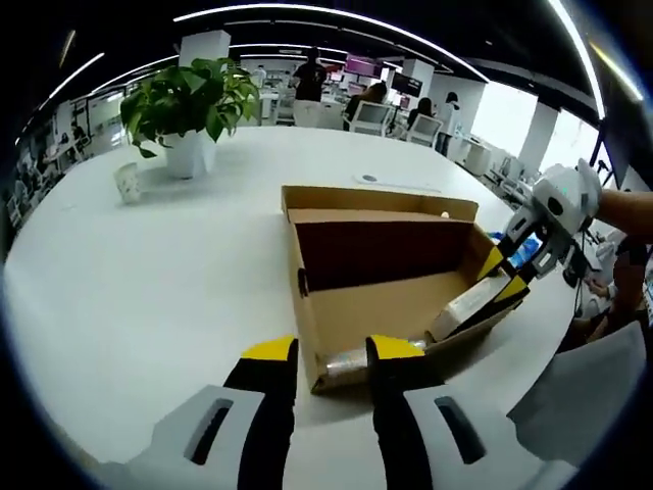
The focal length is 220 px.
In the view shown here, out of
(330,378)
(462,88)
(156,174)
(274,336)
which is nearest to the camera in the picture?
(330,378)

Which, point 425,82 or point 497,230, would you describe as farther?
point 425,82

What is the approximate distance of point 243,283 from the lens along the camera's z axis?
0.259m

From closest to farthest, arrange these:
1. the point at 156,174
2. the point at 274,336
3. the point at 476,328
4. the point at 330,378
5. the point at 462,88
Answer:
the point at 330,378, the point at 476,328, the point at 274,336, the point at 156,174, the point at 462,88

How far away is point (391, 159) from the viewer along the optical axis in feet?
2.461

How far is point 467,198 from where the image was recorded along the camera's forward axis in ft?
2.067

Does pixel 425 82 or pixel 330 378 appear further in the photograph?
pixel 425 82

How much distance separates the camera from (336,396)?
0.573 feet

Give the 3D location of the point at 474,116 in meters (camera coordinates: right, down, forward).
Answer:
(3.614, -3.249, 3.954)

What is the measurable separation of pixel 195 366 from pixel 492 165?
18.073 feet

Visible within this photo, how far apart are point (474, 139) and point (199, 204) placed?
224.32 inches

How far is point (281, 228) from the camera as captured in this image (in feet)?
1.157

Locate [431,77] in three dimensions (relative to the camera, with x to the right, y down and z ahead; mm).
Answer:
(2886, -4957, 4519)

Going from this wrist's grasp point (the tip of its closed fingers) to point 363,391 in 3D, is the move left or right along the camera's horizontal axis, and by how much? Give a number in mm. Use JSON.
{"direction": "right", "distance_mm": 33}

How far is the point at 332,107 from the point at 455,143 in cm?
259.0

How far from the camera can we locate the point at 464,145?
12.501ft

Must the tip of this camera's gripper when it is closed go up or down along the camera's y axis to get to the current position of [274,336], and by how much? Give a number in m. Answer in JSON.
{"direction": "down", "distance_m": 0.051}

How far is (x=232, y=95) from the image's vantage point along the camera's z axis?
39.0 centimetres

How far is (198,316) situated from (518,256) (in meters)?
0.610

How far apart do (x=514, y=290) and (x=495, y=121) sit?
18.783 feet

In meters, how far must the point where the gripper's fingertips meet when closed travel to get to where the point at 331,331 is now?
0.114

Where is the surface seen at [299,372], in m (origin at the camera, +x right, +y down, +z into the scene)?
(-0.035, 0.130, 0.189)

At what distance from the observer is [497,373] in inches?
7.72

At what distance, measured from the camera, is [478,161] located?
369.3cm

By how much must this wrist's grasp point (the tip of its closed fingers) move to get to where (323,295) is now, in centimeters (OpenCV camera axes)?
(-1.0, 1.4, 14.0)

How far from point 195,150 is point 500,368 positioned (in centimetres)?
71.6

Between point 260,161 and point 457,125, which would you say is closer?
point 260,161
